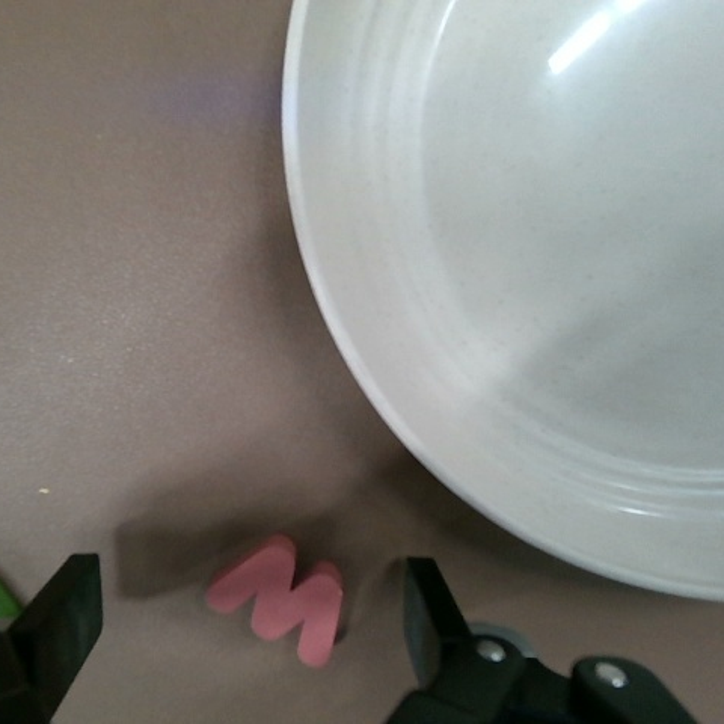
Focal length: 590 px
For alignment with the beige plate located at (534, 257), the direction of travel is right.
The camera sees the beige plate located at (534, 257) at a depth of 134 mm.
